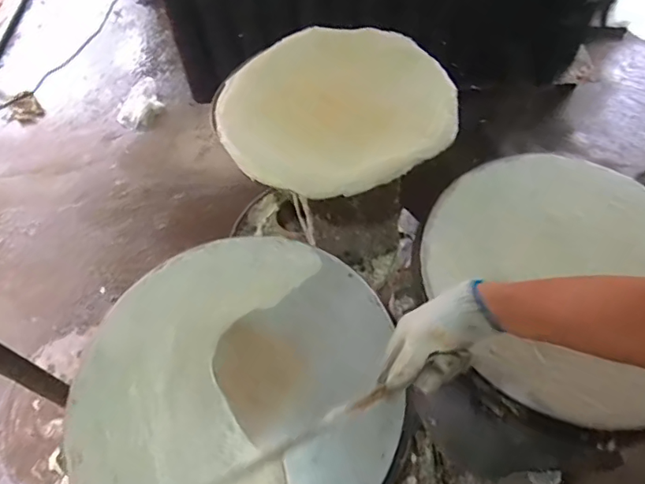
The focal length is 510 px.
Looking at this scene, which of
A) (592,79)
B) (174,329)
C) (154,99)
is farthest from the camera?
(154,99)

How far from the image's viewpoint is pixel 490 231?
0.72 m

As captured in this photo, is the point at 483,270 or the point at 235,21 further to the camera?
the point at 235,21

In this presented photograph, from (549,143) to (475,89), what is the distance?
1.311ft

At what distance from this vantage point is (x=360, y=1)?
5.425ft

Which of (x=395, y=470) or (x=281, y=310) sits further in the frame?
(x=281, y=310)

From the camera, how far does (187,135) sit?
1956mm

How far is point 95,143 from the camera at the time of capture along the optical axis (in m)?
2.10

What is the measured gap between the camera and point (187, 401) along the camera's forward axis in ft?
2.07

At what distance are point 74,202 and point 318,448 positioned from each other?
165.9 cm

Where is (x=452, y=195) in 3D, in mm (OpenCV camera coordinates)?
(191, -70, 733)

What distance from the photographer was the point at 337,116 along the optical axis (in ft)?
2.72

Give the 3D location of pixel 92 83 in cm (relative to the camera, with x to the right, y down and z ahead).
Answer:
(-100.6, -70.0, 221.9)

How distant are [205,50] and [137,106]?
62.7cm

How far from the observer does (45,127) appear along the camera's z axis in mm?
2106

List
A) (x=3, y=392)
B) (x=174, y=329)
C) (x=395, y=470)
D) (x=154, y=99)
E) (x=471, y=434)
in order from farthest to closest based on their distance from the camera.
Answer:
(x=154, y=99), (x=3, y=392), (x=471, y=434), (x=174, y=329), (x=395, y=470)

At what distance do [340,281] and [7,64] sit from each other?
2.46m

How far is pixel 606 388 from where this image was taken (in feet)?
1.96

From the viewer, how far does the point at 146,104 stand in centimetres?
212.0

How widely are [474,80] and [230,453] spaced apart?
62.40 inches

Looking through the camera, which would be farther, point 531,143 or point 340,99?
point 531,143

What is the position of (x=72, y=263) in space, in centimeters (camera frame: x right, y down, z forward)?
(-84.2, 6.5, 178.1)

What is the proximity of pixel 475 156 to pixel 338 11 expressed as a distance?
72.5cm
